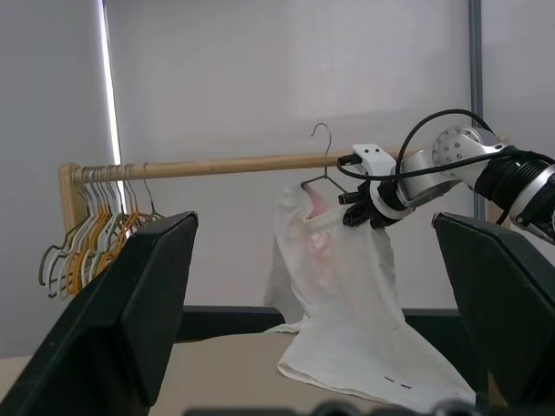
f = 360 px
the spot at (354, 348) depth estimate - 56 cm
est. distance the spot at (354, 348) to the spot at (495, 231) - 53 cm
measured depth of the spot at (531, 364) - 6 cm
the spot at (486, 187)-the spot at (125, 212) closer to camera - The spot at (486, 187)
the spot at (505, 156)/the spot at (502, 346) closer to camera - The spot at (502, 346)
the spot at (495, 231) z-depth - 8 cm
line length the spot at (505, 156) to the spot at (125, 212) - 63 cm
